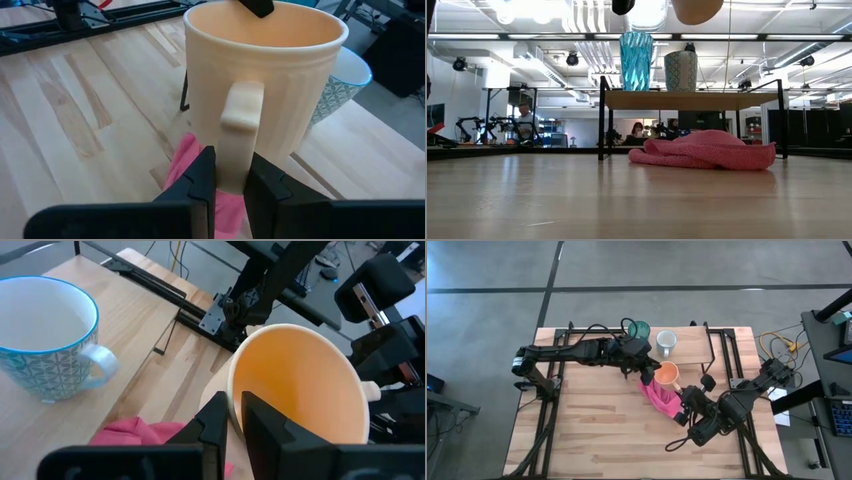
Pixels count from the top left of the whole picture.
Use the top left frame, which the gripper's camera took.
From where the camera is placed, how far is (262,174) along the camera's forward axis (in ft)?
0.252

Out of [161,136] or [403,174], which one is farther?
[161,136]

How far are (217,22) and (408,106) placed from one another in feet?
9.638

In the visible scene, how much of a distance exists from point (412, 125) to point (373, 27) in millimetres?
1370

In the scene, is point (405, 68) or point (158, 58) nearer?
point (158, 58)

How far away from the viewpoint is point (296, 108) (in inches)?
4.23

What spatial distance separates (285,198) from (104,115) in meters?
0.455

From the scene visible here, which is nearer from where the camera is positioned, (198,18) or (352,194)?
(198,18)

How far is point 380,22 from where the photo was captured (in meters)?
2.659

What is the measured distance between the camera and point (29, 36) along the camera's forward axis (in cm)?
50.0

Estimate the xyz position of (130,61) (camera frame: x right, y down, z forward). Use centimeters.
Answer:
(-20.6, -14.6, 55.1)

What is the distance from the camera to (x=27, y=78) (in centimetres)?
46.0

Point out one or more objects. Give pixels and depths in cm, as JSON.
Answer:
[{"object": "mug", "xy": [266, 60], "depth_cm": 9.0}]

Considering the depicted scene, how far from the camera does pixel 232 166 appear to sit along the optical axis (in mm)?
83

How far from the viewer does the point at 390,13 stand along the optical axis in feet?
7.786

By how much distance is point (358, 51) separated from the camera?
265.6 cm

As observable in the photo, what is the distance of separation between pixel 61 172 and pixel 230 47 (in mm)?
399

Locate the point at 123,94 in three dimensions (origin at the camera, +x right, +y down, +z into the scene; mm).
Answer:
(-200, -54, 486)
